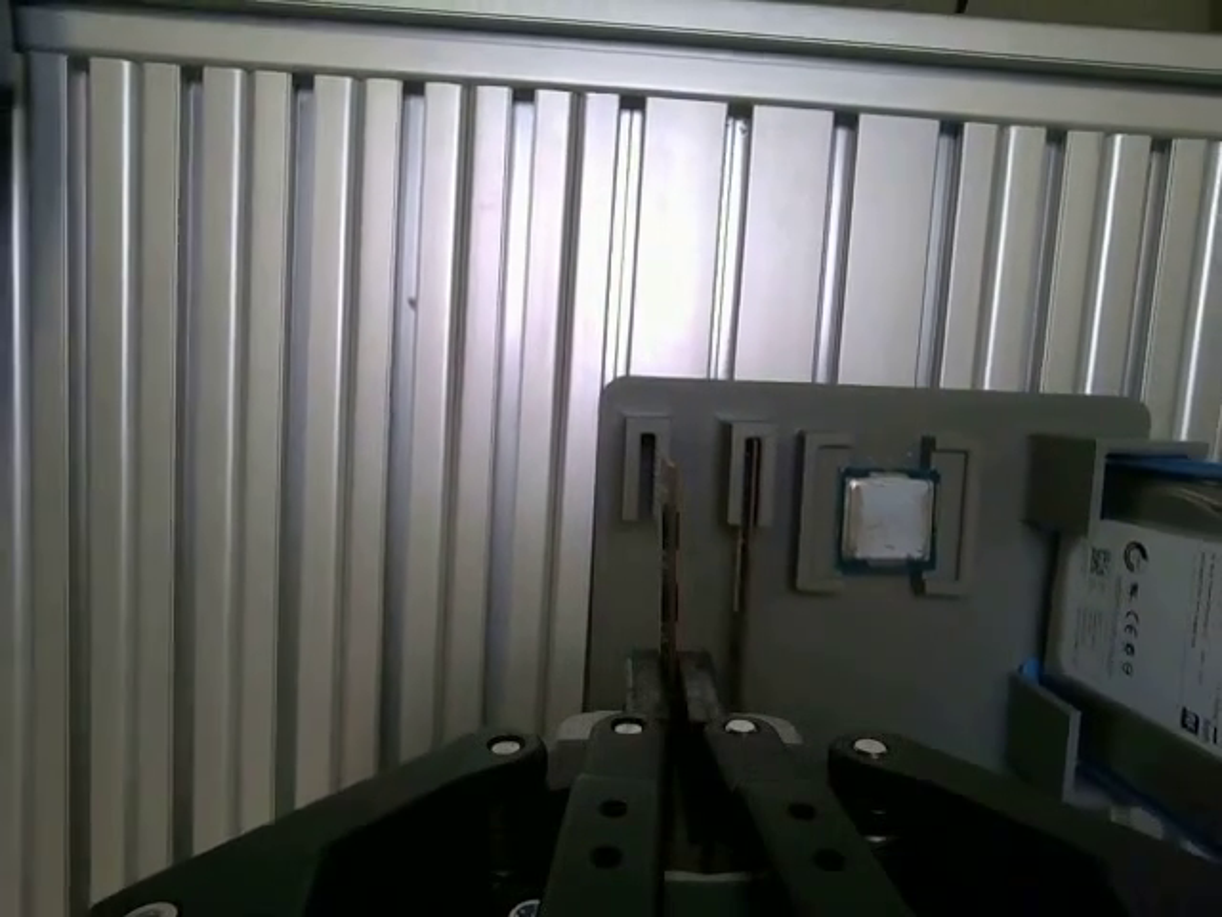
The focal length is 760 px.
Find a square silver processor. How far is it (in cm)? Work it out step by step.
Location: (888, 507)
Edges: (885, 561), (890, 474)
Apparent size = sqrt((890 - 885)^2 + (561 - 474)^2) = 87 px
Physical size ≈ 3.1 cm
Depth = focal length * physical size / apparent size = 760 * 3.1 / 87 = 27.1 cm
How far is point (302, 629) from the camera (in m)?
0.287
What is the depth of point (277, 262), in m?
0.274
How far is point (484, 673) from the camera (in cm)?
29.0
